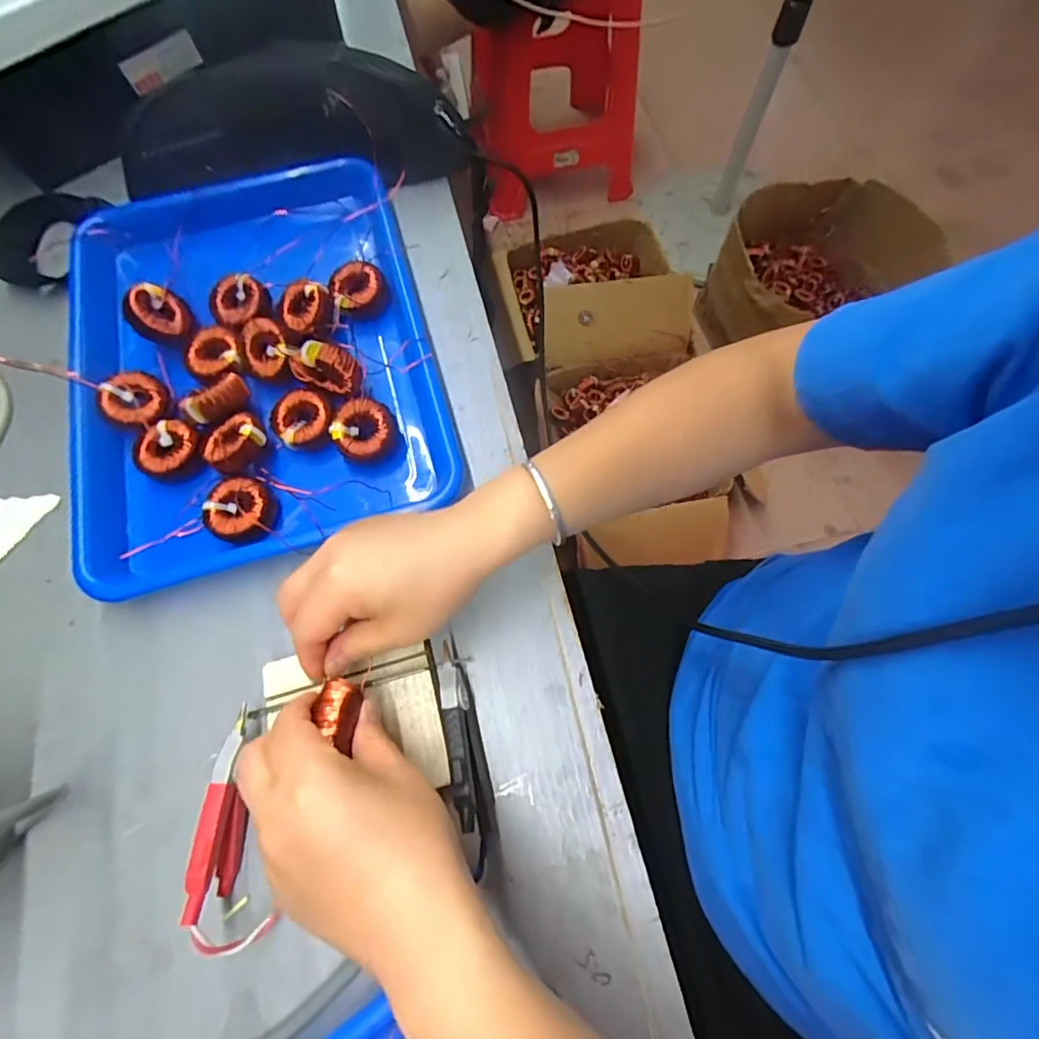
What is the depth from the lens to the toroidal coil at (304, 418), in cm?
36.8
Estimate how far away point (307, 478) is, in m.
0.368
